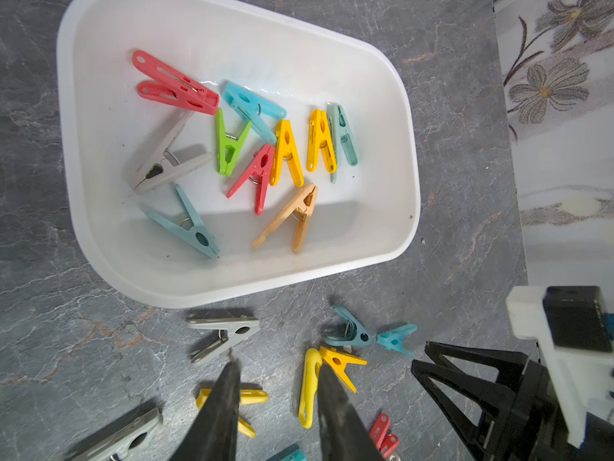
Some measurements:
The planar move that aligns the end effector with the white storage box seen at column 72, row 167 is 9 cm to the left and 6 cm up.
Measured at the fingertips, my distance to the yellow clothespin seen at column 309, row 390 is 2 cm.
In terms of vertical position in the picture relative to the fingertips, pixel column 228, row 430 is further down.
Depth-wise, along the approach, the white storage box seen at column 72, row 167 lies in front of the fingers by 5 cm.
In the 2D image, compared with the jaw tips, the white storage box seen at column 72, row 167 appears higher.
